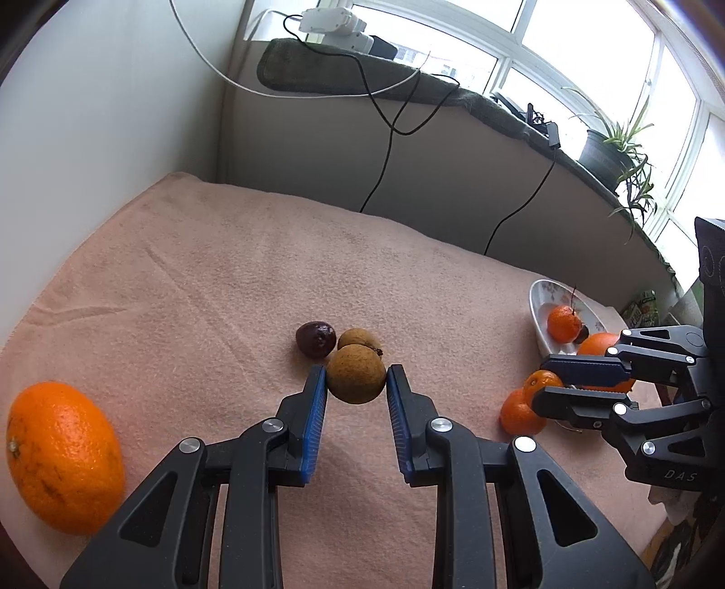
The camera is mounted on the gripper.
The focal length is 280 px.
- depth to point (342, 434): 13.6 cm
- depth to point (571, 301): 27.5 cm
- depth to point (348, 251): 24.7 cm
- depth to point (393, 210): 43.5 cm
- depth to point (372, 483): 12.0 cm
- depth to point (337, 64): 28.1 cm
- viewer distance to point (427, 273): 26.1 cm
- dist point (348, 251) to point (372, 483): 18.8 cm
